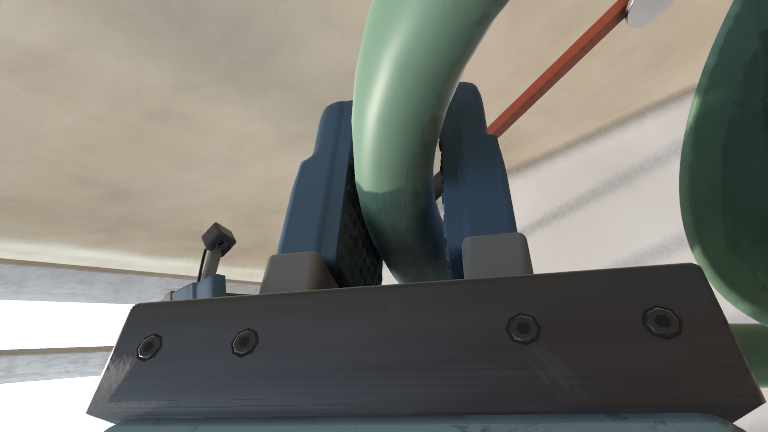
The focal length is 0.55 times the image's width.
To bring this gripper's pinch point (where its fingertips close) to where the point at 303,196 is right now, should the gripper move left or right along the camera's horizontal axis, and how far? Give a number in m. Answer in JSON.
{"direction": "left", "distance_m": 0.026}

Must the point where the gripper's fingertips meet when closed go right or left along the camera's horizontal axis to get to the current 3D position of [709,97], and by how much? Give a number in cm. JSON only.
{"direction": "right", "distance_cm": 8.7}

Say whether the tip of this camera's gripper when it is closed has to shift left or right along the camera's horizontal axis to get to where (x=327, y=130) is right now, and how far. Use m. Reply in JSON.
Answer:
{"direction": "left", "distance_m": 0.022}

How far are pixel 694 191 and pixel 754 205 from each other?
0.031 meters

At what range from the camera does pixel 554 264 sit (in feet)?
4.080

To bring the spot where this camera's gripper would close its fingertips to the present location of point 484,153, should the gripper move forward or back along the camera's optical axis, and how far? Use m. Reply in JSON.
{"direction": "back", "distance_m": 0.037}

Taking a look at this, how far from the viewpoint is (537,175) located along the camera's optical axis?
4.351ft

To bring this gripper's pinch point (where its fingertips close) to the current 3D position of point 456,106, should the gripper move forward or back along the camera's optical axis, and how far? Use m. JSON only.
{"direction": "back", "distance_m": 0.025}

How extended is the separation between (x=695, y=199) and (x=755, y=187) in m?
0.031

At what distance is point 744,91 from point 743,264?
50 mm

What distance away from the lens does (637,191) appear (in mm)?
1151

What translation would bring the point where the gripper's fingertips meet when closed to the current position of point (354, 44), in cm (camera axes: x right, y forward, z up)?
(-6.0, 63.2, 28.2)

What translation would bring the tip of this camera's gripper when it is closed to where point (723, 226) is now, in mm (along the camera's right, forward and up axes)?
(94, -1, -25)

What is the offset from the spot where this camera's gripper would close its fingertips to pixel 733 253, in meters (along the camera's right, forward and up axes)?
(0.093, -0.005, -0.033)

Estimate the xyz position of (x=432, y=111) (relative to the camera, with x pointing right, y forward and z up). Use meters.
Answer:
(0.008, 0.072, 0.017)

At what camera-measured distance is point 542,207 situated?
129.7 centimetres

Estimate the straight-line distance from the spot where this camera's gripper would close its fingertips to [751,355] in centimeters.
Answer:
16.8

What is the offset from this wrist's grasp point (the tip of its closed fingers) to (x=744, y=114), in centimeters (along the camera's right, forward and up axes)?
(10.1, 0.1, 0.9)

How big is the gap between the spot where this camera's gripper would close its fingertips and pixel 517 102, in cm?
42.9

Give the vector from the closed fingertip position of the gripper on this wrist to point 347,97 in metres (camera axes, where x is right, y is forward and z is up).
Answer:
(-0.083, 0.761, 0.224)
